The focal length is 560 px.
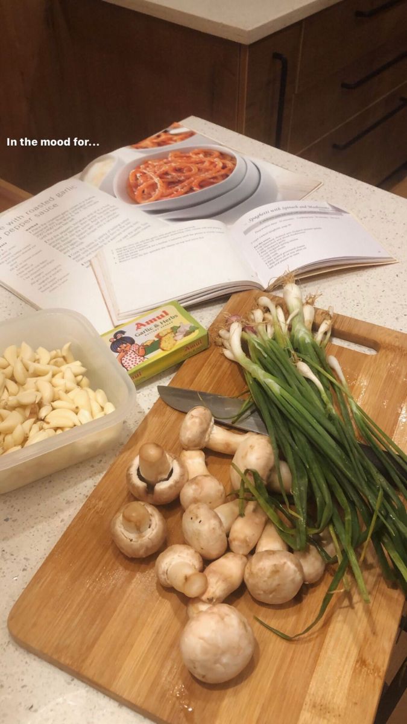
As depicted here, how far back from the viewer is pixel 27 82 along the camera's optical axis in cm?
211

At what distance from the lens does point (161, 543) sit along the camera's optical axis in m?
0.66

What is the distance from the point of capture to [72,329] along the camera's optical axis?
33.4 inches

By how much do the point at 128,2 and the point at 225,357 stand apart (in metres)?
1.36

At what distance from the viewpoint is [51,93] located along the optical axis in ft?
7.03

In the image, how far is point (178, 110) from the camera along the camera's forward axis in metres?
1.84

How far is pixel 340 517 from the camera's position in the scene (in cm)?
67

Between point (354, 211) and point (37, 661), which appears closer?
point (37, 661)

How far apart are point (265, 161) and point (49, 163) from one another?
142 centimetres

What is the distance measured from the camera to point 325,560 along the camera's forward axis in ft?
2.10

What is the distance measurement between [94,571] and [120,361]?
32 centimetres

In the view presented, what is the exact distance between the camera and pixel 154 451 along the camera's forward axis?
66cm

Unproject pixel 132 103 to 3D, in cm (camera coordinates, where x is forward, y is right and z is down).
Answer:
(194, -25, -90)

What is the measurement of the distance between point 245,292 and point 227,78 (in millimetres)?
938

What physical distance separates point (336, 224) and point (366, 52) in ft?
4.04

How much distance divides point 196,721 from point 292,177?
3.60ft

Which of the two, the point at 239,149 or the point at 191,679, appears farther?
the point at 239,149

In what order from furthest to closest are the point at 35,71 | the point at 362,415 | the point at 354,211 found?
the point at 35,71 > the point at 354,211 > the point at 362,415

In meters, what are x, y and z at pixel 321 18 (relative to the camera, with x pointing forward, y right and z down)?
(1.71, 0.36, -1.06)

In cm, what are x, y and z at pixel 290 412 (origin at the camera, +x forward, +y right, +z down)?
(73, 11, 7)

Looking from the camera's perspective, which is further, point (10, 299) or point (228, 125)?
point (228, 125)

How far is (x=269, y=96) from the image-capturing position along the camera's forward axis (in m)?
1.73

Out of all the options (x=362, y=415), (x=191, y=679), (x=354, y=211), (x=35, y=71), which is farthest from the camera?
(x=35, y=71)
